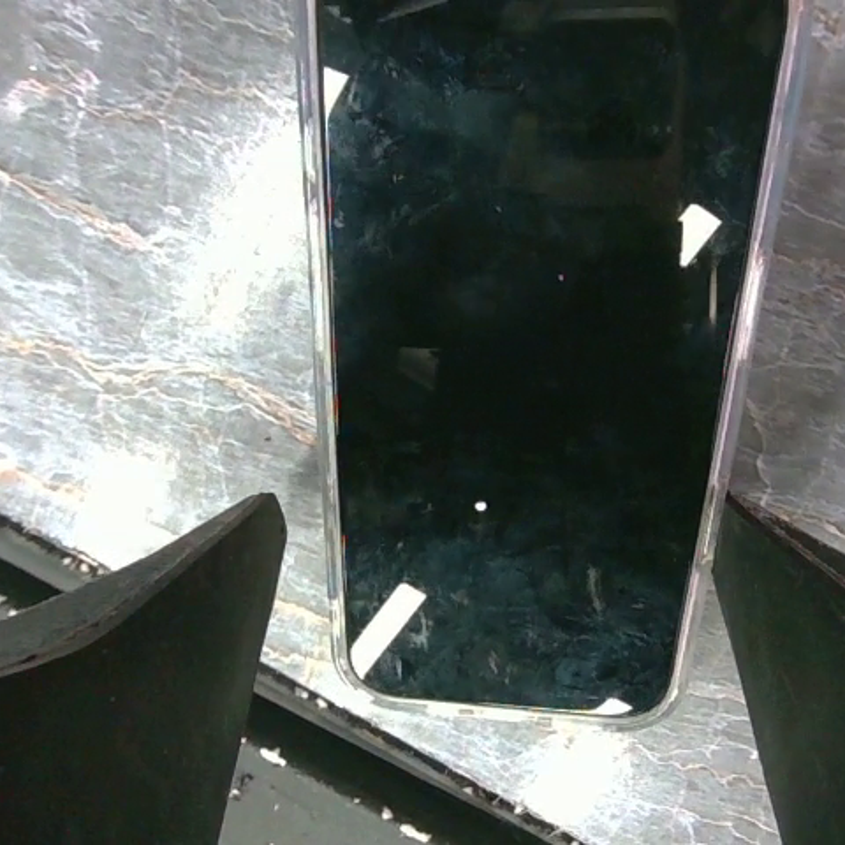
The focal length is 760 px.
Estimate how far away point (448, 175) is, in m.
0.121
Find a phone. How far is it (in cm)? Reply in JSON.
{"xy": [546, 132], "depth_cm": 11.8}
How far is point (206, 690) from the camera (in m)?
0.111
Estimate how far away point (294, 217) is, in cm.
13.7
